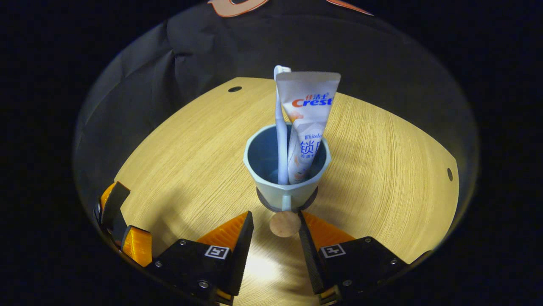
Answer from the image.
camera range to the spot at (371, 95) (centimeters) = 27
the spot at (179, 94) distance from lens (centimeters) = 48
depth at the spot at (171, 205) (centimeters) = 19
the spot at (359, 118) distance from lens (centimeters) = 27
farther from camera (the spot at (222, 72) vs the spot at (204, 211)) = spot at (222, 72)
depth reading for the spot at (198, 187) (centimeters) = 21
